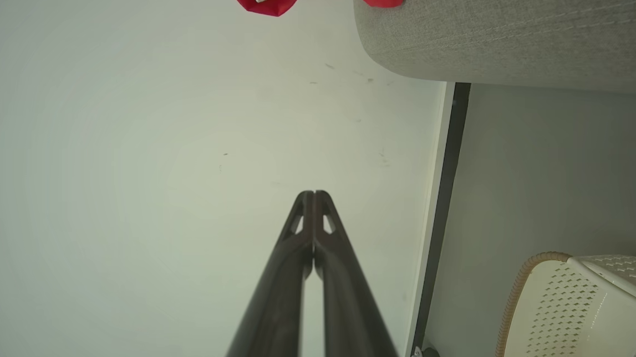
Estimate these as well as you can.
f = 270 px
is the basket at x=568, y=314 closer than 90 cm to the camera Yes
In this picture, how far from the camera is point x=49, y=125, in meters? 0.56 m
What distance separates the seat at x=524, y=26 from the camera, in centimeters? 16 cm
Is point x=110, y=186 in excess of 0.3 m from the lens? Yes
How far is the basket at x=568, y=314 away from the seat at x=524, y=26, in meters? 0.48 m
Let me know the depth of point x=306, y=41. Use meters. 0.57 m
